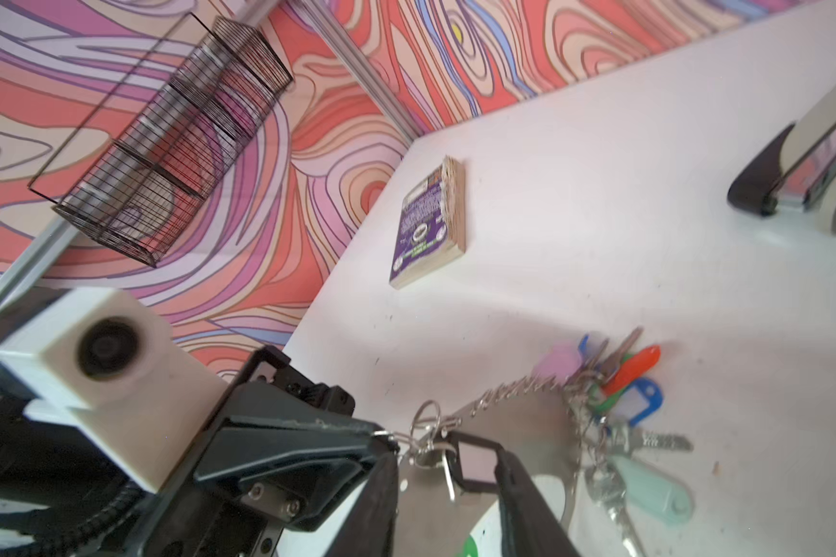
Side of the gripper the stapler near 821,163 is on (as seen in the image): right
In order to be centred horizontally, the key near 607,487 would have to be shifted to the left.
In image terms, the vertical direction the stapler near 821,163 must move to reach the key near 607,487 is down.
